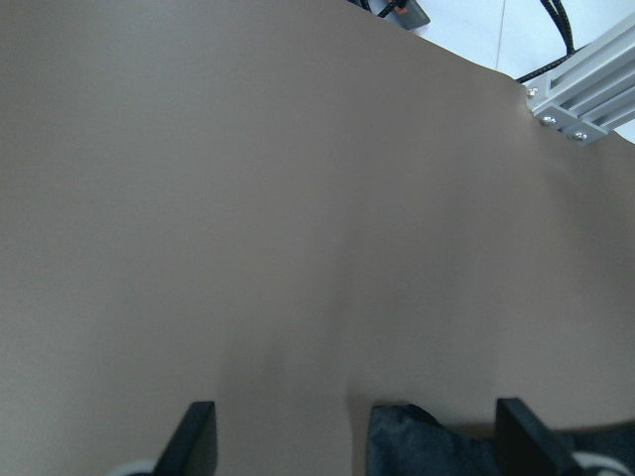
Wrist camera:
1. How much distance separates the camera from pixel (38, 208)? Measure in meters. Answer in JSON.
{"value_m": 0.227}
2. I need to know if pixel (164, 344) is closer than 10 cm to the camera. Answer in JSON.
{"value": false}
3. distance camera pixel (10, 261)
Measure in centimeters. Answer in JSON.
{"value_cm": 21.5}
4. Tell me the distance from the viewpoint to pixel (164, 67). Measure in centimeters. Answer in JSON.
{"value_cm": 27.6}
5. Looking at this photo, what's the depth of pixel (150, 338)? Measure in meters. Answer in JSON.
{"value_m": 0.224}
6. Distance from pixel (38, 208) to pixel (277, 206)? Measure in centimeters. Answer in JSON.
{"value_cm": 12.3}
